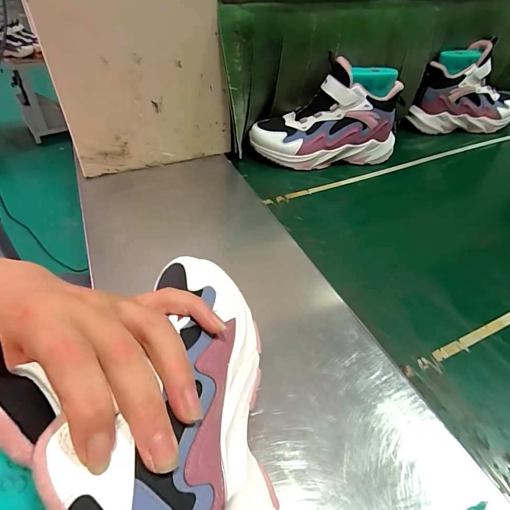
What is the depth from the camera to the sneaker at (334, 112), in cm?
60.6
